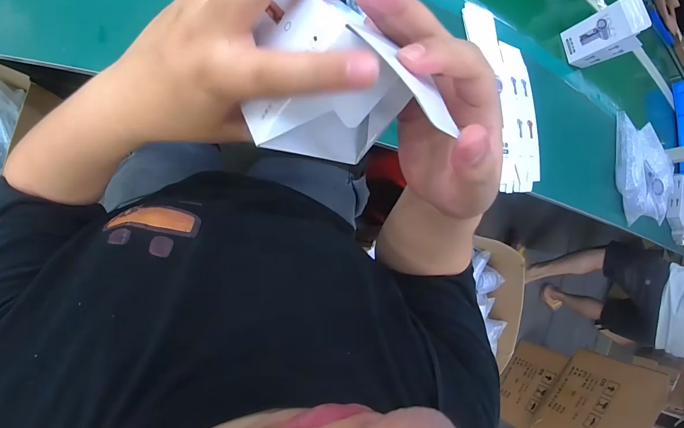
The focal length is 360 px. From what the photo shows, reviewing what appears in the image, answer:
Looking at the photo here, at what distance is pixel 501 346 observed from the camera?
973 mm

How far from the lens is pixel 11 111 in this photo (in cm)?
67.0

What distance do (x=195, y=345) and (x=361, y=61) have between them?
16.8cm

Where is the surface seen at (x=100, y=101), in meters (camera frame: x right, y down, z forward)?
(-0.140, -0.065, 0.165)

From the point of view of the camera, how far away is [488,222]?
4.557 ft

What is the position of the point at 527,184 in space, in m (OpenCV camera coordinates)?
(0.319, -0.037, 0.541)

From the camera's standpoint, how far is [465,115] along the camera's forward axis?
0.168m

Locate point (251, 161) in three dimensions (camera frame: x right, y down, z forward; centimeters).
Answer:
(-15.4, -8.8, 58.1)

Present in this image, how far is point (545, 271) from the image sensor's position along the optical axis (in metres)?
1.166

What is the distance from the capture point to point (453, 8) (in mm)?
499

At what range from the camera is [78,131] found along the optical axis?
0.545ft

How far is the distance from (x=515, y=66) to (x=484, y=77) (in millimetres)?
491

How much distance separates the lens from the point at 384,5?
14.5cm

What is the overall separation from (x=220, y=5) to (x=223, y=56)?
0.023m

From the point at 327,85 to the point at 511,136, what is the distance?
0.497 metres

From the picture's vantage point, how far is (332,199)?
0.601 meters
